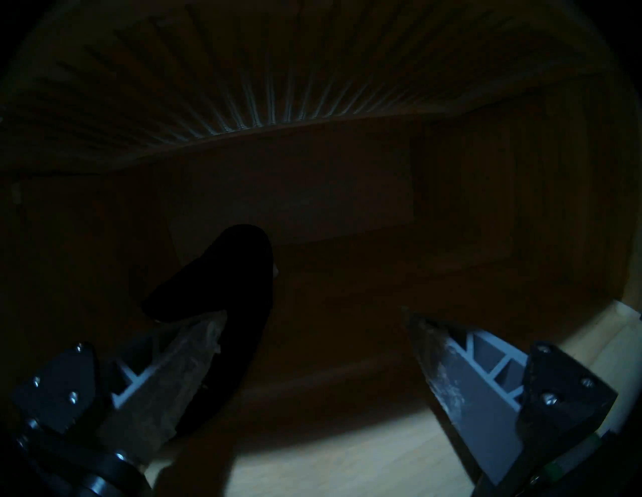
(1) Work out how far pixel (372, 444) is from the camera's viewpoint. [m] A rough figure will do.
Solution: About 0.08 m.
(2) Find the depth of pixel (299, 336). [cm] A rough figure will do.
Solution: 15 cm or so.
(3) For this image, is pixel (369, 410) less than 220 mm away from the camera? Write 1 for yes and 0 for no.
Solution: 1
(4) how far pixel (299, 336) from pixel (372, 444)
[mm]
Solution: About 80 mm, straight-line.
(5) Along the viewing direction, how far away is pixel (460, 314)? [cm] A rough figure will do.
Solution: Depth: 15 cm.
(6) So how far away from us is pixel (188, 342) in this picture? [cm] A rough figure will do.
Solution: Its depth is about 8 cm.
